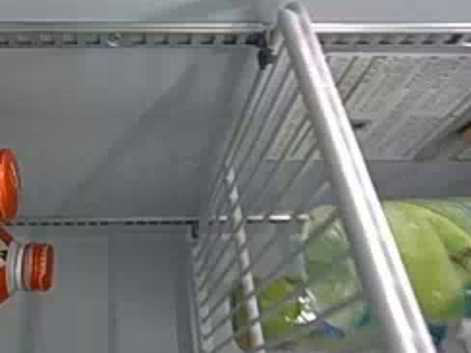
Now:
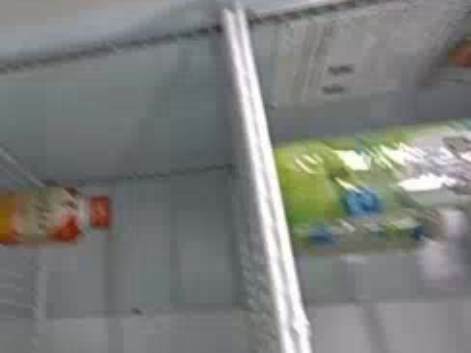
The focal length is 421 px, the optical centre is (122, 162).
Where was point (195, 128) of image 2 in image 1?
[169, 172]
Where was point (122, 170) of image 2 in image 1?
[62, 214]
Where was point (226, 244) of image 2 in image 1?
[178, 319]
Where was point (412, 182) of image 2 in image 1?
out of view
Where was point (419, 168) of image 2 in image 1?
out of view
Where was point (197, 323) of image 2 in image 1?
out of view
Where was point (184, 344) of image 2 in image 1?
out of view
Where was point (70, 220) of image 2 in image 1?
out of view
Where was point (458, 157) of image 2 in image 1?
out of view
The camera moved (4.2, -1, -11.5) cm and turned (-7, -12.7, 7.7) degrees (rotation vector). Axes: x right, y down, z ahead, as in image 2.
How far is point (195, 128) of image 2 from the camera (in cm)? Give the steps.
Match in image 1: (169, 172)
Lens distortion: small
Corrected for the turn = (169, 172) rotated by (7, 12.7, -7.7) degrees = (265, 106)
Parallax in x = 265 - 195 = 70 px
Pixels from centre = 265 - 122 = 143 px
Depth = (focal length * move right - pixels from centre * move ahead) / parallax = (421 * 4.2 - 143 * (-11.5)) / 70 = (1768.2 - (-1644.5)) / 70 = 3412.7 / 70 = 48.8 cm
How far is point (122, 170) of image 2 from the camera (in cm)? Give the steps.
Match in image 1: (62, 214)
Lens distortion: small
Corrected for the turn = (62, 214) rotated by (7, 12.7, -7.7) degrees = (160, 163)
Parallax in x = 160 - 122 = 38 px
Pixels from centre = 160 - 122 = 38 px
Depth = (focal length * move right - pixels from centre * move ahead) / parallax = (421 * 4.2 - 38 * (-11.5)) / 38 = (1768.2 - (-437)) / 38 = 2205.2 / 38 = 58.0 cm
